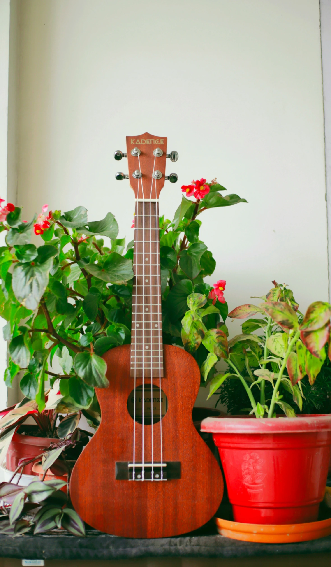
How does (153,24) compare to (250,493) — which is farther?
(153,24)

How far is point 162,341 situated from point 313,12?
1.30 meters

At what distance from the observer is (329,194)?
1301 mm

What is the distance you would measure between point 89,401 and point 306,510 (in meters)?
0.44

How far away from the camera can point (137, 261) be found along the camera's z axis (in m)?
0.85

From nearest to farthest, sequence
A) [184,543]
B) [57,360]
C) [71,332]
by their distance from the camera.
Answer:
1. [184,543]
2. [71,332]
3. [57,360]

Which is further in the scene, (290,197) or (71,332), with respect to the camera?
(290,197)

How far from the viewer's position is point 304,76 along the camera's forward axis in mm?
1356

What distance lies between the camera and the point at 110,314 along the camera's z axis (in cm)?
88

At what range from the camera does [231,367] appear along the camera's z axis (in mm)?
1045

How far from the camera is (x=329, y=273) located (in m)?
1.28

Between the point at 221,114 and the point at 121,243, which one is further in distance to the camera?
the point at 221,114

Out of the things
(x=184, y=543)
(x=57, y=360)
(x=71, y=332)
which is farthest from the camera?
(x=57, y=360)

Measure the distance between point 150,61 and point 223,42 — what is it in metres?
0.26

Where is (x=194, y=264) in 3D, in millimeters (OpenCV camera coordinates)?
(67, -44, 919)

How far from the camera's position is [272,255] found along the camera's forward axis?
4.25 ft

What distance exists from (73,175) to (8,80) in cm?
36

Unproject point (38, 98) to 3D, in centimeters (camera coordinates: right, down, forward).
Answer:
(-43, -63, 135)

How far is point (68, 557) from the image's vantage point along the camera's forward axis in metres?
0.67

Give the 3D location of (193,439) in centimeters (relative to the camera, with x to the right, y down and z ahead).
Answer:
(5, 30, 77)

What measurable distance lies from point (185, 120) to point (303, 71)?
44 cm

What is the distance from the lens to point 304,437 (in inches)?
27.1

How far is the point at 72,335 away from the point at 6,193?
1.77 feet
